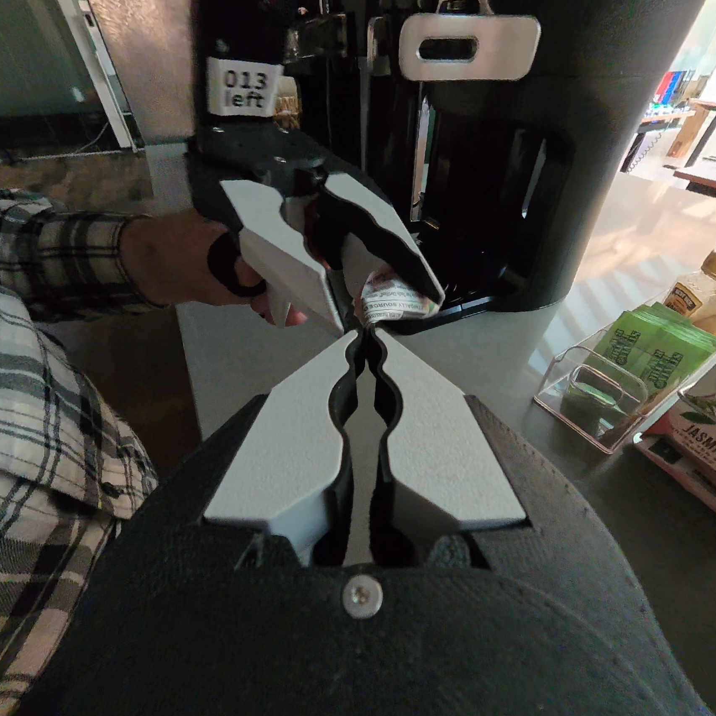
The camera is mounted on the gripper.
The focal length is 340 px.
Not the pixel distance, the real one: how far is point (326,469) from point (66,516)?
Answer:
Approximately 6.0 inches.
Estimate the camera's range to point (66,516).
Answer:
Approximately 6.0 inches.
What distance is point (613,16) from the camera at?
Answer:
Approximately 9.6 inches.
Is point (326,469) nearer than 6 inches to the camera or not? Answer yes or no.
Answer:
Yes.
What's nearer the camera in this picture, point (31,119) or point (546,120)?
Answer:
Point (546,120).
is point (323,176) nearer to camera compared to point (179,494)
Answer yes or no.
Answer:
No.
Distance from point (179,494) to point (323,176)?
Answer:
Approximately 7.5 inches.
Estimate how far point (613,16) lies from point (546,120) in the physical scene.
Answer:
Approximately 2.6 inches.
